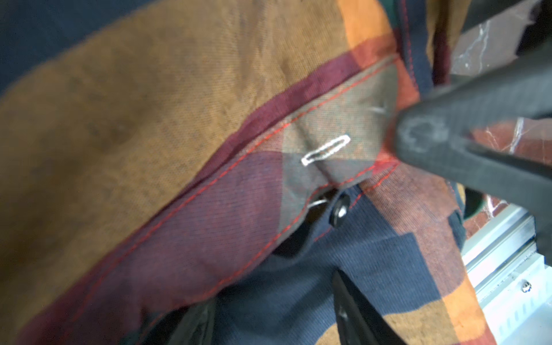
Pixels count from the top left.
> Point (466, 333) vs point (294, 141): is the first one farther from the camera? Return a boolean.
true
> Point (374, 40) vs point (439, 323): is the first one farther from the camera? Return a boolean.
false
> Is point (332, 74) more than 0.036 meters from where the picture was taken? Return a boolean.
true
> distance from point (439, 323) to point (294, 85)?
approximately 0.122 meters
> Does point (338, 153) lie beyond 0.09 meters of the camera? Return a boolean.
false
